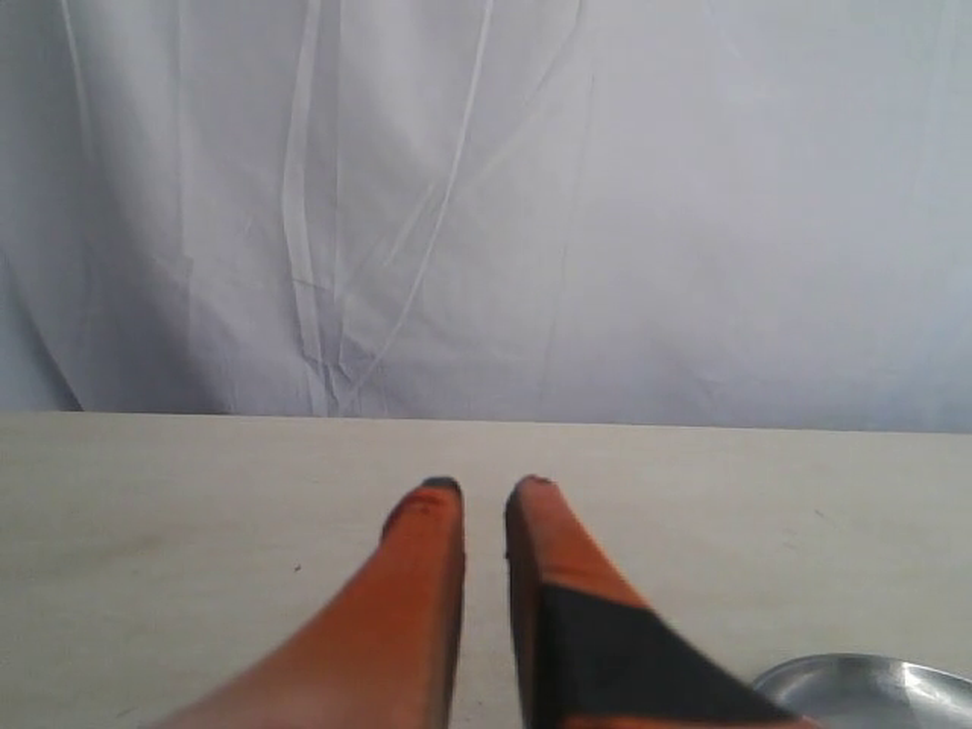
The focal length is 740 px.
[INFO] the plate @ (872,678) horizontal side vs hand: right
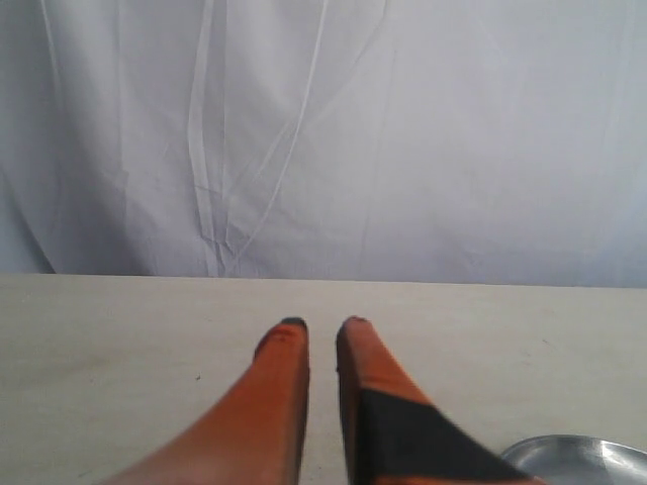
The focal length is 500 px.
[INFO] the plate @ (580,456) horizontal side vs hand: right
